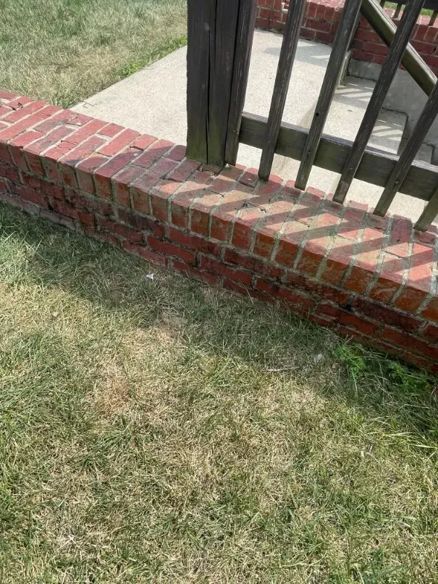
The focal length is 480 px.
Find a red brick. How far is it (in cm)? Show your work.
Position in the image: (385, 314)
Endpoints: (352, 302), (418, 327)
Span in pixels = √((418 − 352)² + (327 − 302)²) = 71 px
Actual span ≈ 19.0 cm
Distance from the camera = focal length × actual span / span in pixels = 480 × 19.0 / 71 = 128.5 cm
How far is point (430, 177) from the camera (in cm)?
123.3
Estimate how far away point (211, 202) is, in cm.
132.4
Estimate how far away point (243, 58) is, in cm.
117.9
